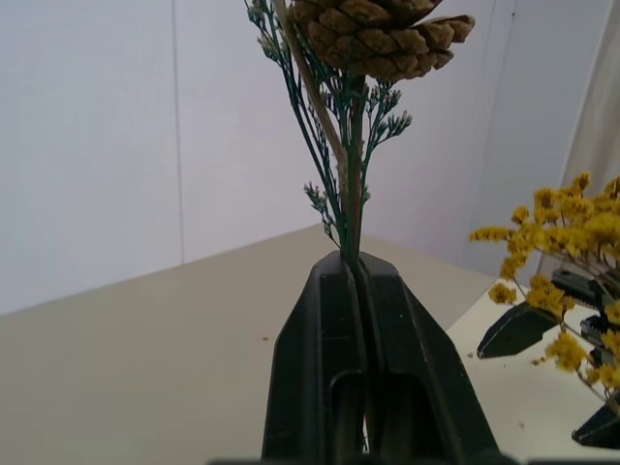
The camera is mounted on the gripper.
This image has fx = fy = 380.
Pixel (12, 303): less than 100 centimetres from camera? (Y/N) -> Y
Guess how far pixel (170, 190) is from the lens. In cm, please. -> 58 centimetres
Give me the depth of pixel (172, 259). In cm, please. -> 62 centimetres
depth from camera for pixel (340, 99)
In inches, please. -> 3 inches
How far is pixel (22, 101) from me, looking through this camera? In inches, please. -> 16 inches
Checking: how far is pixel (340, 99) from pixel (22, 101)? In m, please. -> 0.48 metres
